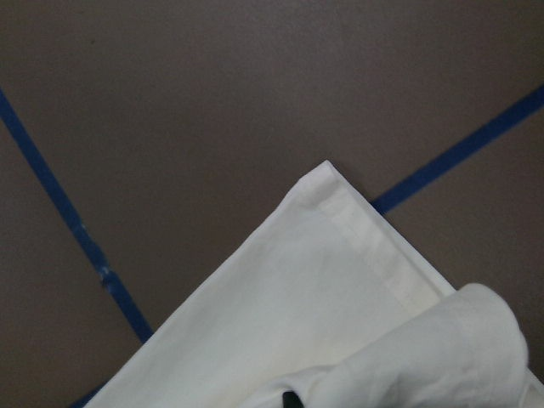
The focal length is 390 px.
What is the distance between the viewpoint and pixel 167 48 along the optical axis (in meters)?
0.24

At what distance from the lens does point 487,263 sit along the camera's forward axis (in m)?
0.21

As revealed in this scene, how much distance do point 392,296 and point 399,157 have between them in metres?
0.08

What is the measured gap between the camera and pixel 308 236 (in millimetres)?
222

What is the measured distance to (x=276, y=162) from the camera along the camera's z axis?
233 mm

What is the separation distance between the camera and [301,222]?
8.79 inches

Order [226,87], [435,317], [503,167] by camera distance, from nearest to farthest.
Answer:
[435,317] → [503,167] → [226,87]

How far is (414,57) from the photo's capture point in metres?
0.22

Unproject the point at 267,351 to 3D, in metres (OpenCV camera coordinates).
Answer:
(-0.003, 0.084, 0.223)

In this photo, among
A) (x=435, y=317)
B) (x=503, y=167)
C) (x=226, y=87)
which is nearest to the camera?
(x=435, y=317)

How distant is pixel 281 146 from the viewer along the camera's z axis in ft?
0.76

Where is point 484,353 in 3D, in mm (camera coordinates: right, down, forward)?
(100, 71, 185)

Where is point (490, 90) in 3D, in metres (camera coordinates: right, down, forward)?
(0.121, -0.062, 0.218)

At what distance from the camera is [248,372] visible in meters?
0.22

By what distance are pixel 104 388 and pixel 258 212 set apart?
142 millimetres

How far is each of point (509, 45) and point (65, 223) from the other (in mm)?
283

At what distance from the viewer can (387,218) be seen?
0.22 metres

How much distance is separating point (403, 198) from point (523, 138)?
2.81 inches

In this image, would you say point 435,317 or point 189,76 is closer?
point 435,317

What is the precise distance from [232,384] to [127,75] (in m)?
0.20
